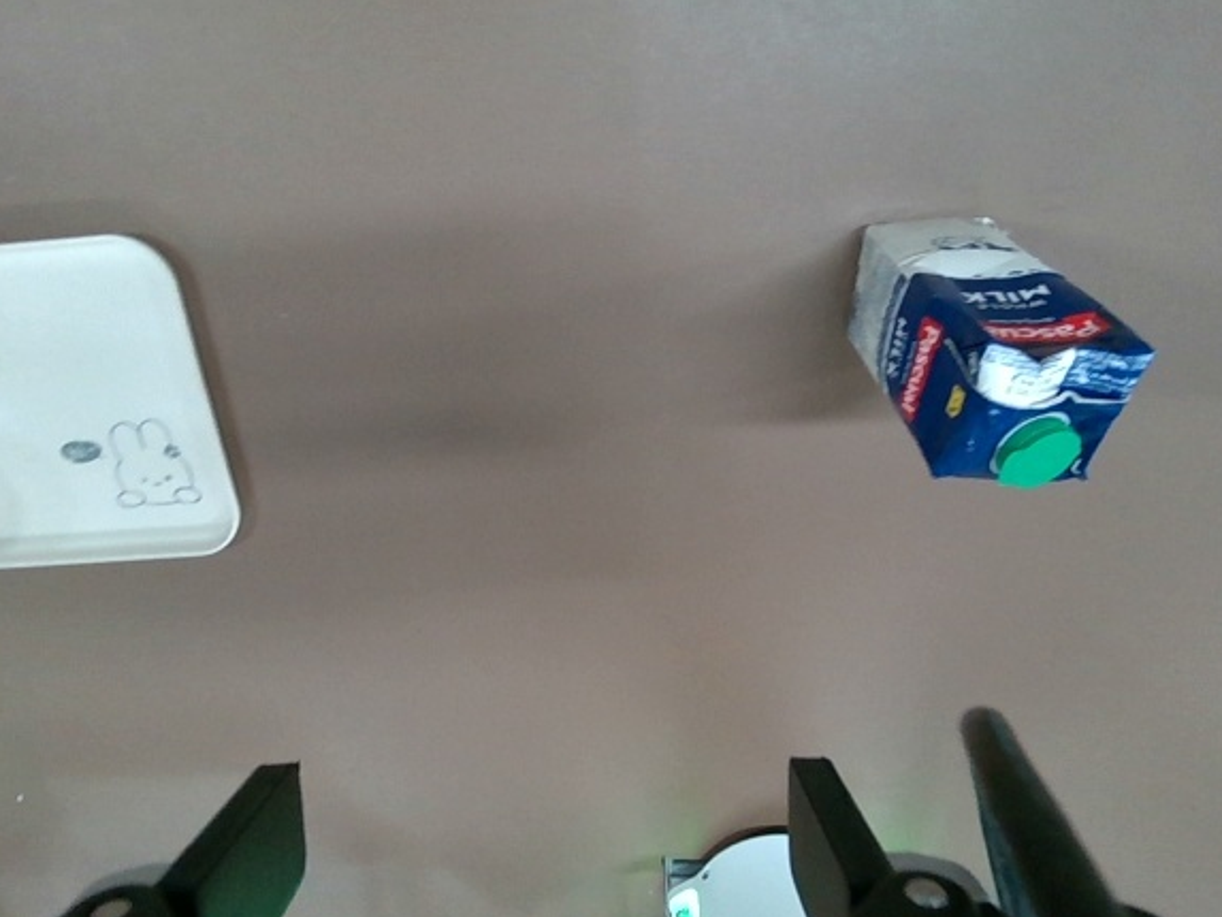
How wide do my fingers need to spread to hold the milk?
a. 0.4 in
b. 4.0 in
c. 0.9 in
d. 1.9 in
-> b.
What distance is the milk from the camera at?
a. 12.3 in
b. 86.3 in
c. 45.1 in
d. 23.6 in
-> a.
